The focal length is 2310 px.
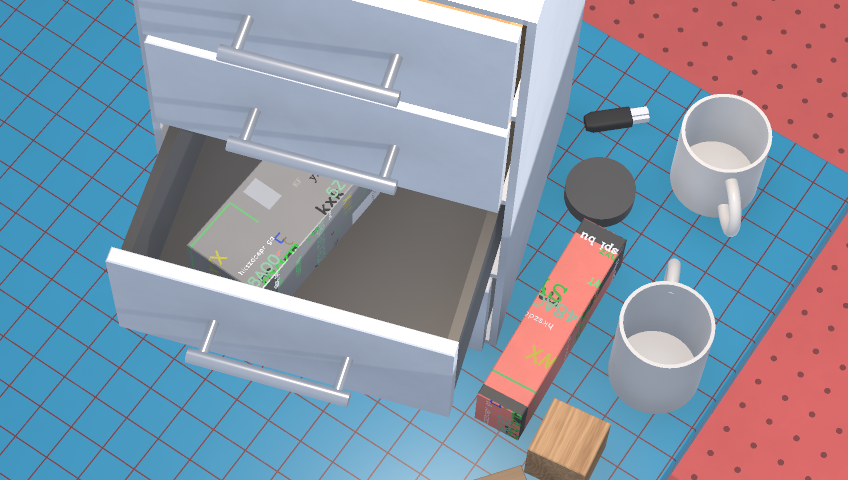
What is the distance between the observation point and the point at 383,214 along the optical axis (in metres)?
1.774

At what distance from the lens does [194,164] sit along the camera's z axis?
178.7 centimetres

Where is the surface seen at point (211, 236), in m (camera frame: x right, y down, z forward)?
(-0.155, -0.003, 1.689)

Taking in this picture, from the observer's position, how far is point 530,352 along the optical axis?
1.811 metres

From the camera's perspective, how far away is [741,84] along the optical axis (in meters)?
2.996

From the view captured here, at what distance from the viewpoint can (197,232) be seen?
176.3 cm

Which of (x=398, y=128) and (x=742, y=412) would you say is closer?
(x=398, y=128)

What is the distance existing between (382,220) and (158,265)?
0.213 metres

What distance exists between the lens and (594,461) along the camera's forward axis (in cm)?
178.9

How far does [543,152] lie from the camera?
1.813 m

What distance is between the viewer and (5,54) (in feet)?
6.497

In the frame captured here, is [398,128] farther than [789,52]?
No

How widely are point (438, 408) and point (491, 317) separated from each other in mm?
196

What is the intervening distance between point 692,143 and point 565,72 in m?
0.180

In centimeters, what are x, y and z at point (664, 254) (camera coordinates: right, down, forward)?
(19.8, 1.2, 190.9)

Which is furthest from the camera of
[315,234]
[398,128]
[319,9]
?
[315,234]

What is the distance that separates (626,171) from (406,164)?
0.357 metres
